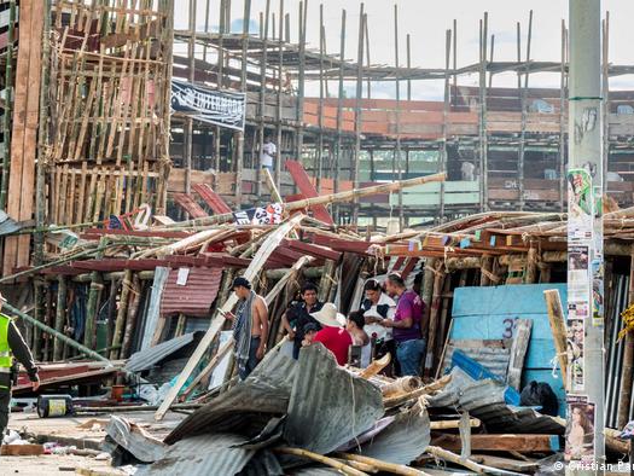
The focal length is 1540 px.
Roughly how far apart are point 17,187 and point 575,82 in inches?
942

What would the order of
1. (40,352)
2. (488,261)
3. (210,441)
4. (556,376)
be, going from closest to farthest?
(210,441)
(556,376)
(488,261)
(40,352)

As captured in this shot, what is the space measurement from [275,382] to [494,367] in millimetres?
5596

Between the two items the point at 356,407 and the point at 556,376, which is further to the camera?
the point at 556,376

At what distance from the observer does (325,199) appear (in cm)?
2696

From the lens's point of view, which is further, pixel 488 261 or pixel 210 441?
pixel 488 261

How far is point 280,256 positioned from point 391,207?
35.7 meters

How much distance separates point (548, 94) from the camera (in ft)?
203

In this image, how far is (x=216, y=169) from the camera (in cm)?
5301

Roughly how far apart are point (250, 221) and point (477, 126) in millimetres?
33898

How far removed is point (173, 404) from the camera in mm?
19921

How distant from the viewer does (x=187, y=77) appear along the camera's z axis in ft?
179

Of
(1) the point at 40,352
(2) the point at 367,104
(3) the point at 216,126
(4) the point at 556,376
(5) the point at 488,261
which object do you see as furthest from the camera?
(2) the point at 367,104

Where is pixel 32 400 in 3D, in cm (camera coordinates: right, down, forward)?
(-432, 246, 2325)

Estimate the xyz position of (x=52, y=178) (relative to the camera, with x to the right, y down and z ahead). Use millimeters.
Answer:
(-5632, -1273, 32648)

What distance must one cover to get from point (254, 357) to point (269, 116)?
3908 centimetres

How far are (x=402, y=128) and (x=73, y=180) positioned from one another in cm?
3010

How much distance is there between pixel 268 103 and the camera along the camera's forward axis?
56.5 m

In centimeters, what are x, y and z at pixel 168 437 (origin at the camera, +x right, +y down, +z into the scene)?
(-126, 169, 1301)

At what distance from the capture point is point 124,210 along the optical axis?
34.0 m

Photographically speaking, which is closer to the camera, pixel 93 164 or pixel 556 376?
pixel 556 376

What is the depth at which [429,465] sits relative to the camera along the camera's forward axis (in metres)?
13.0

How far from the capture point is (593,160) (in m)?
9.42
